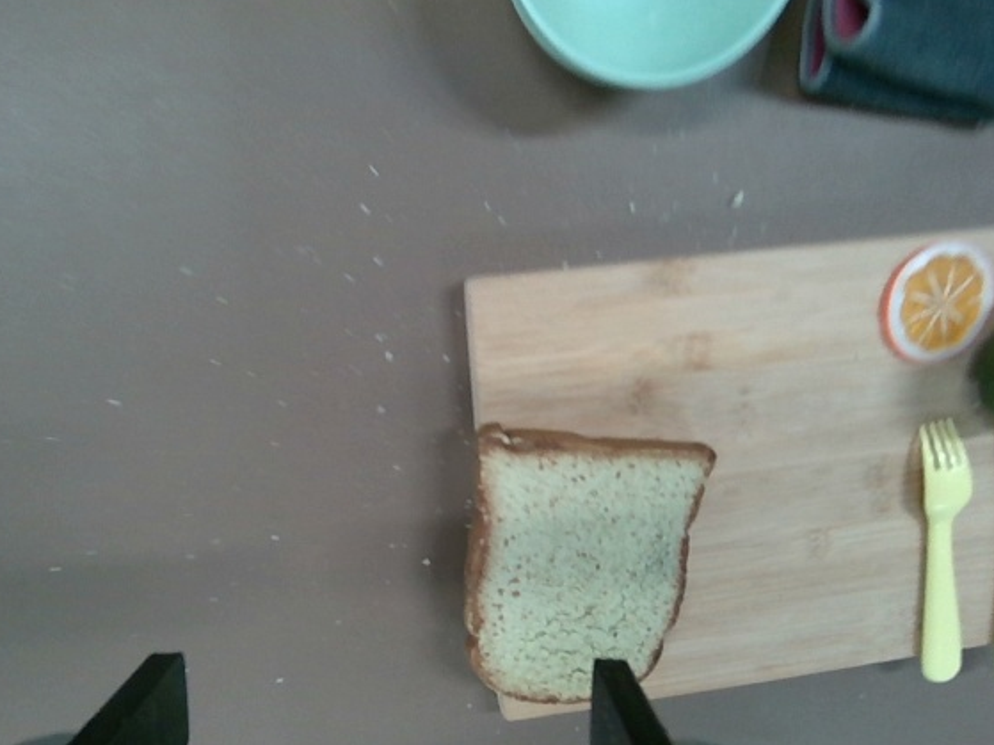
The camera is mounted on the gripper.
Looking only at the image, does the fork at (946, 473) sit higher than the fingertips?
Yes.
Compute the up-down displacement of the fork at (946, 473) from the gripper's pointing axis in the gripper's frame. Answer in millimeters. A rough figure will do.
12 mm up.
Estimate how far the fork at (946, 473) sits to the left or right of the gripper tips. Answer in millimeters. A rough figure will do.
274 mm to the right.
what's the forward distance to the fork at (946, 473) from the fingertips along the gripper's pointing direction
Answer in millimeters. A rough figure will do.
About 187 mm.
